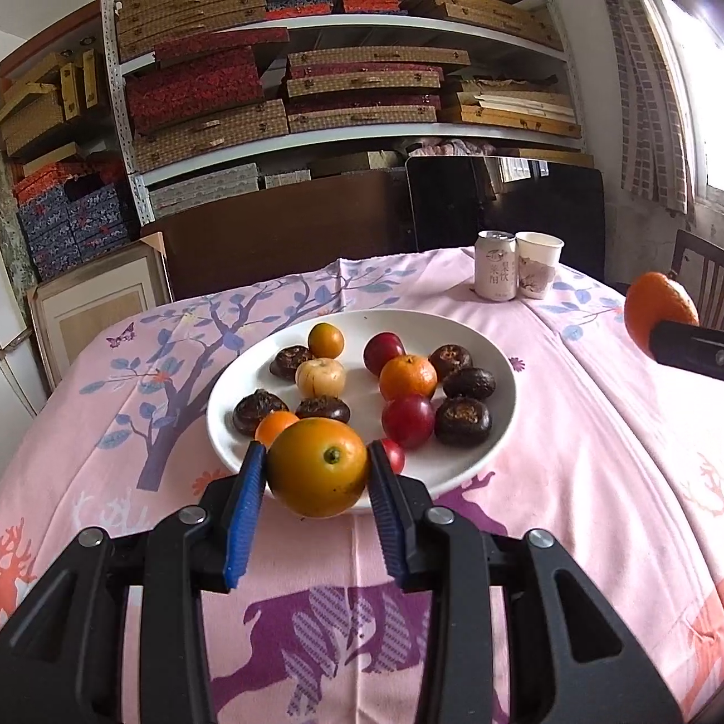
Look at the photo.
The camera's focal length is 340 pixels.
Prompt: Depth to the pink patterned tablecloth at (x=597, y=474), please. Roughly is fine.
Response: Around 18 centimeters.

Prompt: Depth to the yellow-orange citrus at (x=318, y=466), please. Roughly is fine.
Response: Around 10 centimeters.

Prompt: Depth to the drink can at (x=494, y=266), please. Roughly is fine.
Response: Around 40 centimeters.

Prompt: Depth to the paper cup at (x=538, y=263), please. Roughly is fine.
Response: Around 38 centimeters.

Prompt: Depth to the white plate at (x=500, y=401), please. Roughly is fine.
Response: Around 23 centimeters.

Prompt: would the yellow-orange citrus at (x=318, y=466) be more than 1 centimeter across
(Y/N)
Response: Y.

